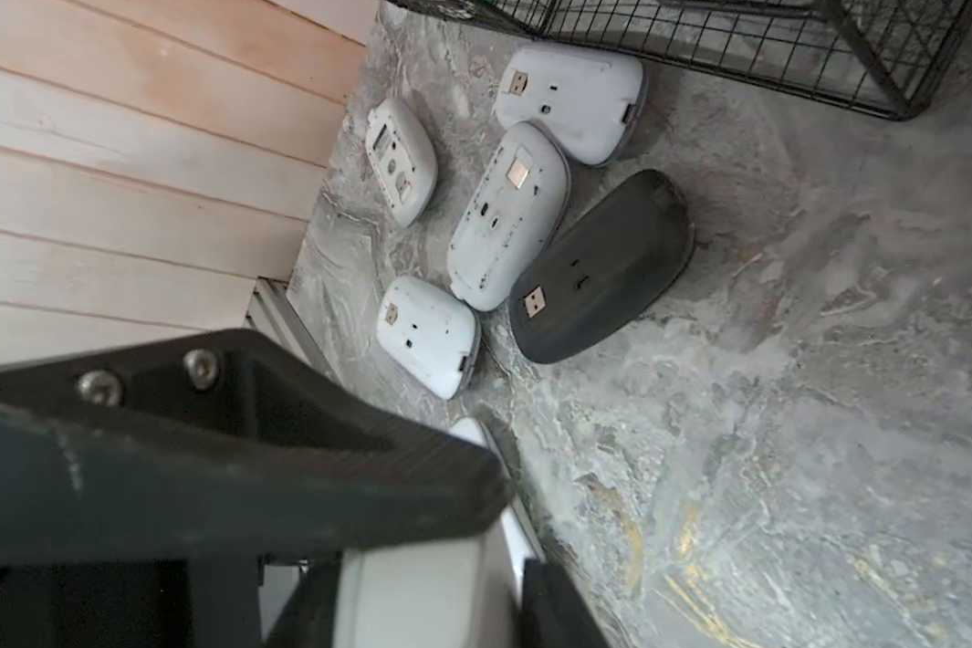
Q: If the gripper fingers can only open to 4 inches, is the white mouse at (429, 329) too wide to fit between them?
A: nope
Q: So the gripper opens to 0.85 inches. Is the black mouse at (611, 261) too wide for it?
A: yep
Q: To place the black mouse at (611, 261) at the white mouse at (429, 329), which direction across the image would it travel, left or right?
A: left
